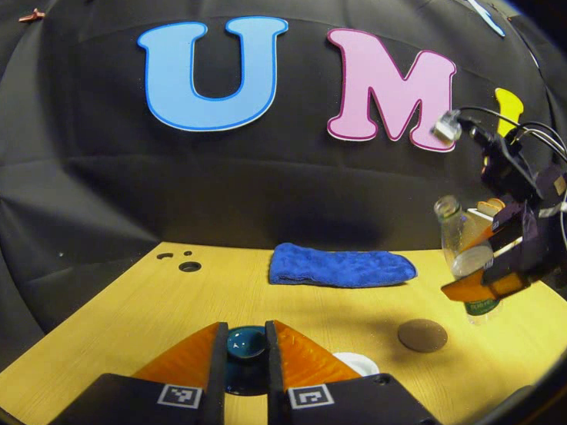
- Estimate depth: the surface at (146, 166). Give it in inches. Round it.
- 20 in
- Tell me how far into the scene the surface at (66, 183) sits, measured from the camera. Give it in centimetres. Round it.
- 46 cm
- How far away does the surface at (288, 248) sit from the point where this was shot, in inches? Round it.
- 24 in
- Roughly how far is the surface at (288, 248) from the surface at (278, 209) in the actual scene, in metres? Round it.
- 0.12 m
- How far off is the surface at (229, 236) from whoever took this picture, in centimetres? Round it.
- 64 cm
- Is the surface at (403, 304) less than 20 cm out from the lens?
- No
